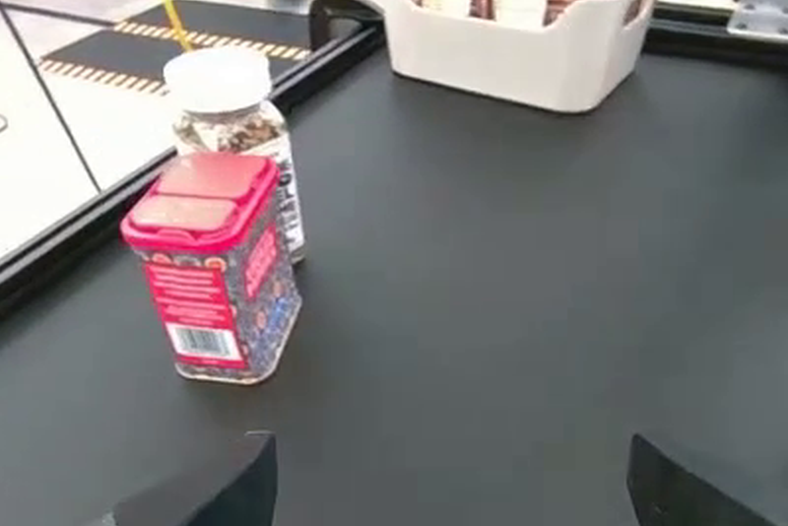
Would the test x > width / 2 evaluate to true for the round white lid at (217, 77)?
no
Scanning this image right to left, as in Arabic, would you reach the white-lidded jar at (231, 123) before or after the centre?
after
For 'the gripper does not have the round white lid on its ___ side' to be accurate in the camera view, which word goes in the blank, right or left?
right
